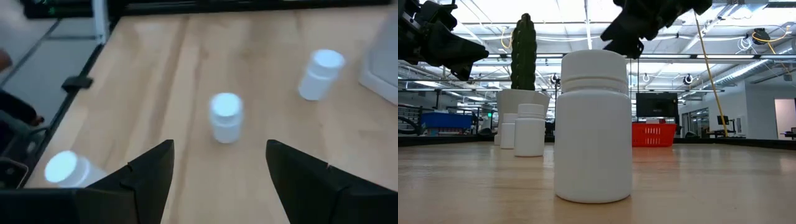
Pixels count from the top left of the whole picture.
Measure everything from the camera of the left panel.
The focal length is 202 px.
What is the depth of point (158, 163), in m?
0.078
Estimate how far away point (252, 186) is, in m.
0.253
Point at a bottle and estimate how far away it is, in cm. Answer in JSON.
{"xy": [225, 116], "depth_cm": 23.7}
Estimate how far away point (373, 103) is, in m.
0.296
